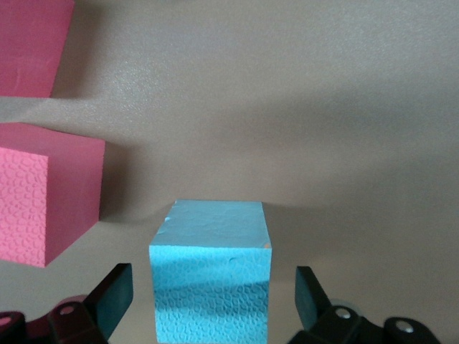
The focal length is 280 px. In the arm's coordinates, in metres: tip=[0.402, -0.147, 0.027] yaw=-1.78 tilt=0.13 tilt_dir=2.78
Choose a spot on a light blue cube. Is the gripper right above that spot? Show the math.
Light blue cube: at (212, 269)
Where the gripper would land: (214, 280)
Error right in the picture ≈ 0.003 m
Error up in the picture ≈ 0.024 m
Picture right, in the arm's axes = (cos(yaw), sin(yaw)) = (cos(-1.78), sin(-1.78)) = (-0.208, -0.978)
Picture up, in the arm's axes = (-sin(yaw), cos(yaw)) = (0.978, -0.208)
Move = error right * picture right + error up * picture up = 0.003 * (-0.208, -0.978) + 0.024 * (0.978, -0.208) = (0.023, -0.008) m
Goal = tip + move = (0.402, -0.147) + (0.023, -0.008) = (0.425, -0.155) m
Distance to move = sqrt(0.023^2 + (-0.008)^2) = 0.024 m
Lined up (within 0.02 m)? 0.024 >= 0.02, so no
